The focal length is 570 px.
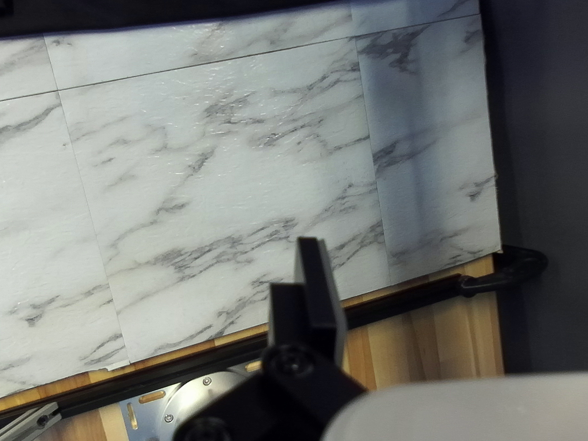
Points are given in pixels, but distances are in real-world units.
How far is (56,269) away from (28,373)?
0.350 feet

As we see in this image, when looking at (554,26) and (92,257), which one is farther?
(554,26)

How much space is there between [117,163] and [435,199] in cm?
35.8

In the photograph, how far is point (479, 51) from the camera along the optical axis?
2.179ft

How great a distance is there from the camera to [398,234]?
2.157 ft

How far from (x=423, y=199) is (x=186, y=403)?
1.136 ft

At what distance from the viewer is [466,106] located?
66.8 centimetres

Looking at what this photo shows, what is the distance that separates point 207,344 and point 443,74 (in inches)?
15.41

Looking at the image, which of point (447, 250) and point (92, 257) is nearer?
point (92, 257)

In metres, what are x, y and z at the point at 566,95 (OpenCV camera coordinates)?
(0.283, -0.129, 0.629)

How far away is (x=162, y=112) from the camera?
0.544m

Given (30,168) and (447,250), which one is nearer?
(30,168)

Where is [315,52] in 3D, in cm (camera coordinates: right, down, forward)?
(2.1, -17.1, 59.4)

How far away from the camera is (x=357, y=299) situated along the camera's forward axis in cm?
64.9

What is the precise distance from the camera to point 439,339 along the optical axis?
706 millimetres

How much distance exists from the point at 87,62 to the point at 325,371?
0.487m

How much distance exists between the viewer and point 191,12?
0.537m

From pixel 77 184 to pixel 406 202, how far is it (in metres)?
0.357

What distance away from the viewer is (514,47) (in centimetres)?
66.6

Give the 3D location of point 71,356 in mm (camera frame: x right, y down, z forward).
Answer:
(-220, 134, 538)

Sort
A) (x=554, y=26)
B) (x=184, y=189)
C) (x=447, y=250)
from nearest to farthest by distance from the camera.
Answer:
1. (x=184, y=189)
2. (x=554, y=26)
3. (x=447, y=250)

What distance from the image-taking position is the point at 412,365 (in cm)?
69.7

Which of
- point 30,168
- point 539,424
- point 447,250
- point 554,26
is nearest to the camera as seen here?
point 539,424
